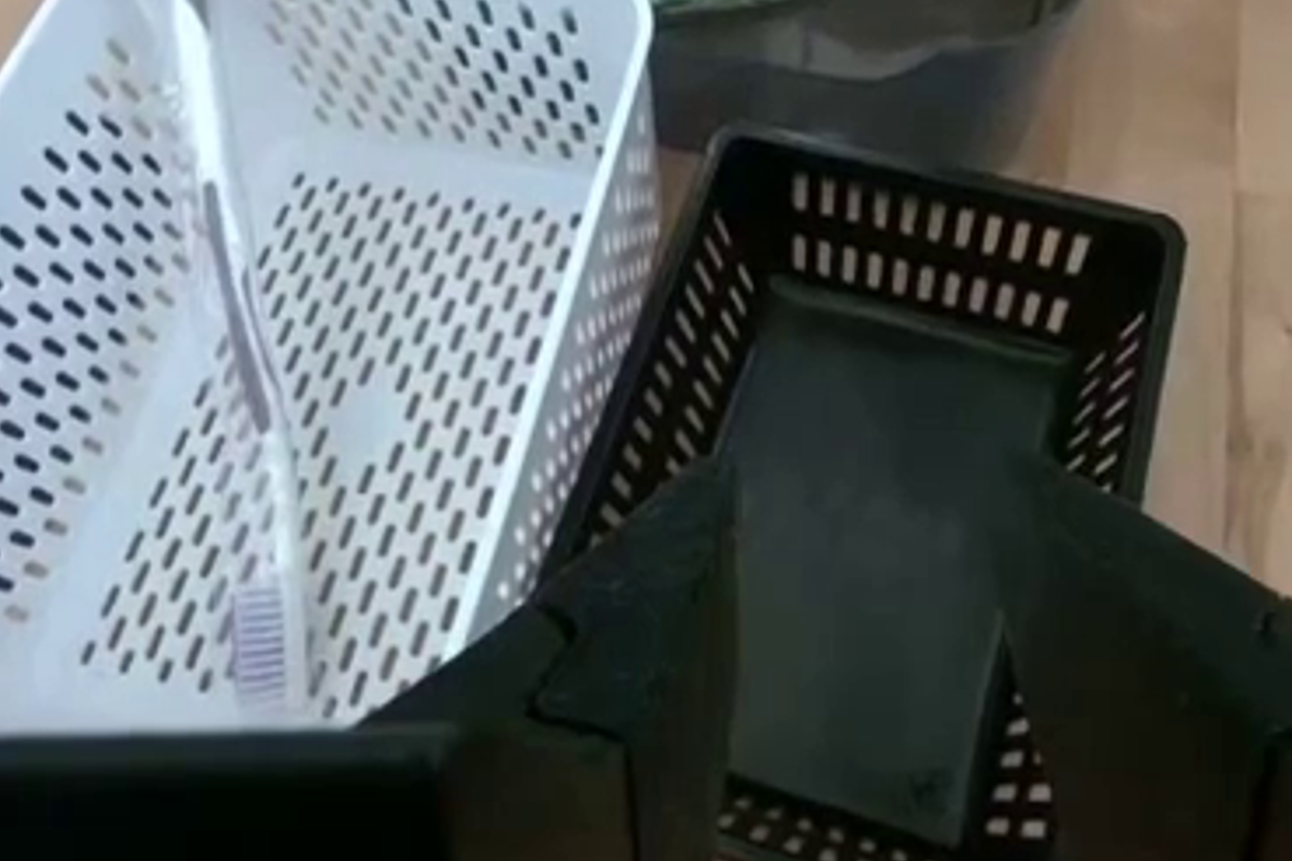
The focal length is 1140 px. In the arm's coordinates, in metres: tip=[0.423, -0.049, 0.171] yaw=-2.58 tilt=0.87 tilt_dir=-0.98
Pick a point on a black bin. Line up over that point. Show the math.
Black bin: at (905, 425)
Going straight down, the gripper lands at: (827, 750)
Error right in the picture ≈ 0.022 m
Error up in the picture ≈ 0.078 m
Picture right, in the arm's axes = (cos(yaw), sin(yaw)) = (cos(-2.58), sin(-2.58)) = (-0.846, -0.533)
Picture up, in the arm's axes = (-sin(yaw), cos(yaw)) = (0.533, -0.846)
Move = error right · picture right + error up · picture up = 0.022 · (-0.846, -0.533) + 0.078 · (0.533, -0.846) = (0.023, -0.078) m
Target = tip + move = (0.423, -0.049) + (0.023, -0.078) = (0.446, -0.127) m
Distance to move = √(0.023² + (-0.078)²) = 0.081 m
Lined up before moving (within 0.02 m)? 0.081 ≥ 0.02, so no
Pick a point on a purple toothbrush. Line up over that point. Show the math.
Purple toothbrush: at (243, 355)
Going straight down, the gripper lands at: (827, 750)
Error right in the picture ≈ -0.136 m
Error up in the picture ≈ 0.084 m
Picture right, in the arm's axes = (cos(yaw), sin(yaw)) = (cos(-2.58), sin(-2.58)) = (-0.846, -0.533)
Picture up, in the arm's axes = (-sin(yaw), cos(yaw)) = (0.533, -0.846)
Move = error right · picture right + error up · picture up = -0.136 · (-0.846, -0.533) + 0.084 · (0.533, -0.846) = (0.160, 0.001) m
Target = tip + move = (0.423, -0.049) + (0.160, 0.001) = (0.583, -0.048) m
Distance to move = √(0.160² + 0.001²) = 0.160 m
Lined up before moving (within 0.02 m)? 0.160 ≥ 0.02, so no
